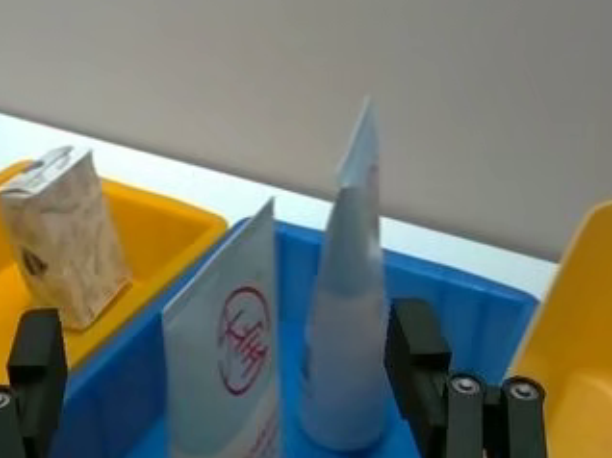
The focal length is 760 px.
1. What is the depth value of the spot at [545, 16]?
17.9 in
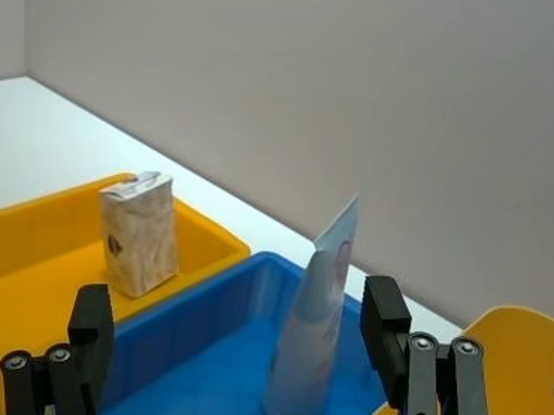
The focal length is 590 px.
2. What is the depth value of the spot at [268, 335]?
19.4 in
